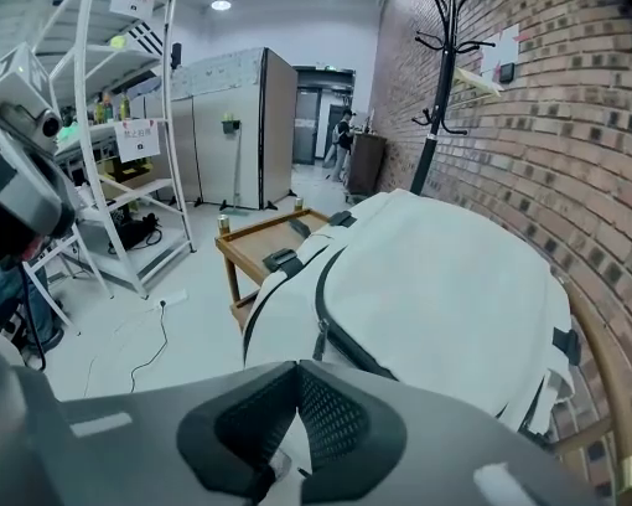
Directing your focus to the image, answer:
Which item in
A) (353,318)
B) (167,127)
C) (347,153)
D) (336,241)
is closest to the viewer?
(353,318)

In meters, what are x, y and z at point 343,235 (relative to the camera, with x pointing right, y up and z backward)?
(0.040, 0.026, -0.272)

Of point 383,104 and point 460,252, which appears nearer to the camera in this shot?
point 460,252

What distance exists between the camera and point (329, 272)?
0.21 m

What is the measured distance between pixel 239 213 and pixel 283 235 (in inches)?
76.11

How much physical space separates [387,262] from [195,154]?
2.63 meters

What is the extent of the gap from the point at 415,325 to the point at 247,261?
10.69 inches

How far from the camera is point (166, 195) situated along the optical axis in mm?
2281

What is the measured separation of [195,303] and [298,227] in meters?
0.91

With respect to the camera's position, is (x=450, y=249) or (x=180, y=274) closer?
(x=450, y=249)

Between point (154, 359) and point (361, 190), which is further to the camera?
point (361, 190)

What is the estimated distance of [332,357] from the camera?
0.538 ft

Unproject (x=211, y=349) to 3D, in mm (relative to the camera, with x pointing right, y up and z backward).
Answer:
(-501, -458, -749)

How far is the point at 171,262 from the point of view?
121.2 cm

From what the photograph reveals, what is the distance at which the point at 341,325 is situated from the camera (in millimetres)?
167

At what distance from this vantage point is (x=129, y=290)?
2.950ft

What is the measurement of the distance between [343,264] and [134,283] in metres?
1.27

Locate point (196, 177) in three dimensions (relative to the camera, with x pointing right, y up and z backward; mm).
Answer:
(-1528, 1007, -2093)

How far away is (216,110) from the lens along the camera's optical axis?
5.351ft

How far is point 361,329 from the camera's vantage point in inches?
6.33

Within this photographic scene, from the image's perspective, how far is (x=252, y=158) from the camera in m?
1.89

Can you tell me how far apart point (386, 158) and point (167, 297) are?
2883 millimetres

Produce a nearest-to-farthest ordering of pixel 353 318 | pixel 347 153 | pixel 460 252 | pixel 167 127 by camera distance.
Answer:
pixel 353 318
pixel 460 252
pixel 167 127
pixel 347 153
